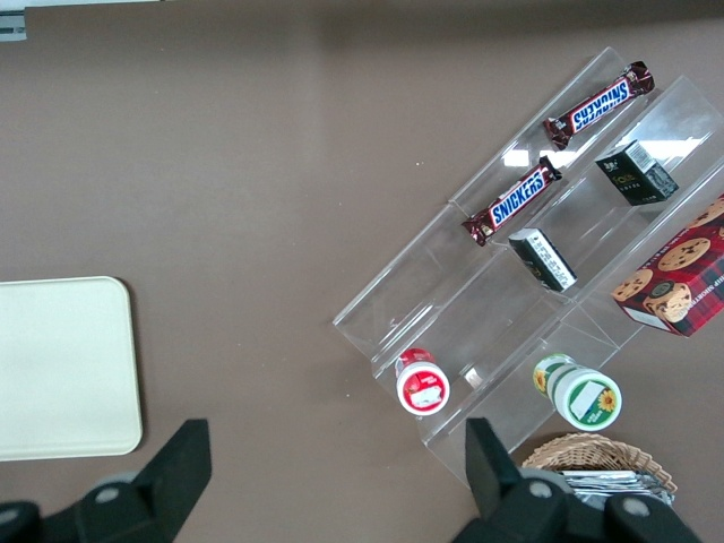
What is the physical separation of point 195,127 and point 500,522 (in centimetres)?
62.4

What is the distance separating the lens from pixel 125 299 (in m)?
0.615

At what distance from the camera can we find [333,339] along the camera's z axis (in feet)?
2.058

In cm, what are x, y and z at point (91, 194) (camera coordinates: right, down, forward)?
(-37.4, -10.0, 60.9)

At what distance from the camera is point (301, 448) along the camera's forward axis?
2.093 ft

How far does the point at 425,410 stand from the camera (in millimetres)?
417

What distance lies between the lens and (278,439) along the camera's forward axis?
0.637 meters

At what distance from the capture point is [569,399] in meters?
0.383

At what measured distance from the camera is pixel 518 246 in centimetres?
47.7

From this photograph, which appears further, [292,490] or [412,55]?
[292,490]

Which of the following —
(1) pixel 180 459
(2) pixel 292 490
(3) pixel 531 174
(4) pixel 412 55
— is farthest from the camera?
(2) pixel 292 490

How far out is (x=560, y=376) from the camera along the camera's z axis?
1.332ft

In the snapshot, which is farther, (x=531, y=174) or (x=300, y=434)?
(x=300, y=434)

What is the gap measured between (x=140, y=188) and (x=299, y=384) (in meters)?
0.344

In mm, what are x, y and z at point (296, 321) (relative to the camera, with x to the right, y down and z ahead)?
(-100, 75, 625)

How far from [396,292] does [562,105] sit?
0.337m

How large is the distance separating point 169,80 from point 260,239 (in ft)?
0.787

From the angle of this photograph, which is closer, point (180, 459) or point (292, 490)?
point (180, 459)

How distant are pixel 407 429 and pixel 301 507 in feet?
0.621

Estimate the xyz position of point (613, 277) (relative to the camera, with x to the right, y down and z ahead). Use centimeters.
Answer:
(25.7, 1.0, 47.4)

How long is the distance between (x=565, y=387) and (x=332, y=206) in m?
0.367

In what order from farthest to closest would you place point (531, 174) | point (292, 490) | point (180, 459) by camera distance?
1. point (292, 490)
2. point (531, 174)
3. point (180, 459)

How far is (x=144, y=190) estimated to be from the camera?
2.001 ft
